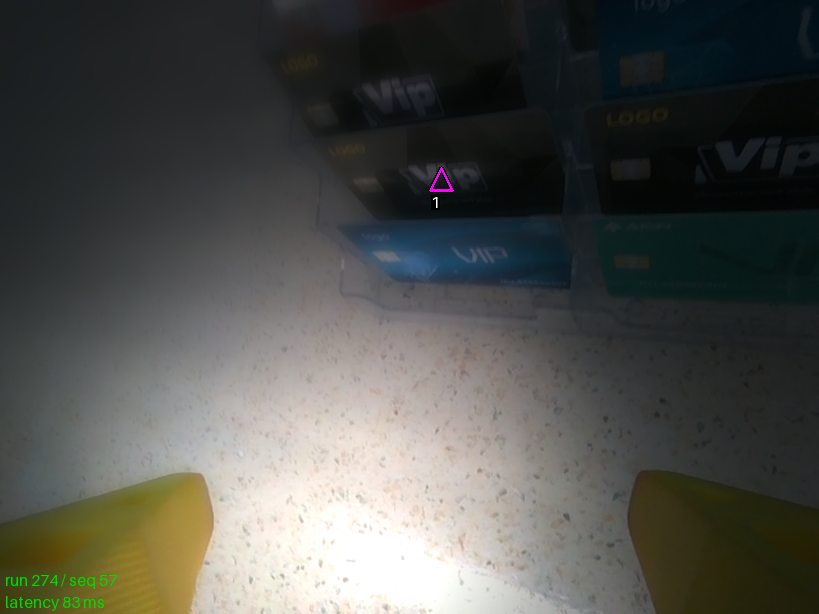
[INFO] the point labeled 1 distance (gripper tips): 12.1 centimetres
